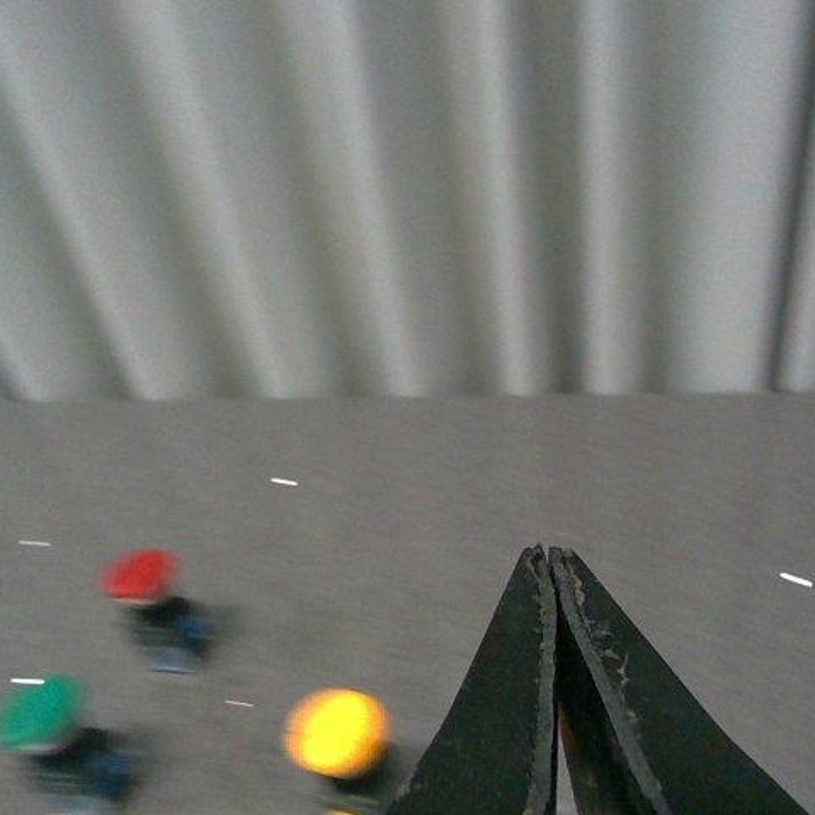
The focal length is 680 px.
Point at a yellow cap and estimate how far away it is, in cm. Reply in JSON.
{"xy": [337, 730], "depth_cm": 29.8}
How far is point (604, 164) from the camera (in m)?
0.554
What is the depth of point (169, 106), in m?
0.587
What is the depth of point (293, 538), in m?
0.526
